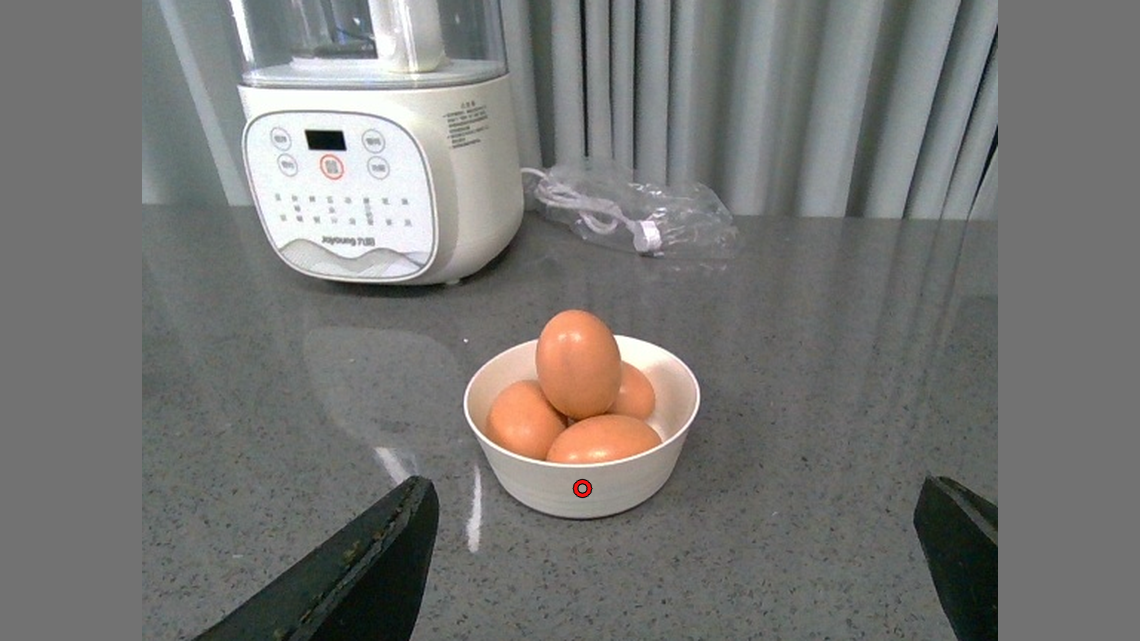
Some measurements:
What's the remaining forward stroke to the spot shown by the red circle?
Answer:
0.127 m
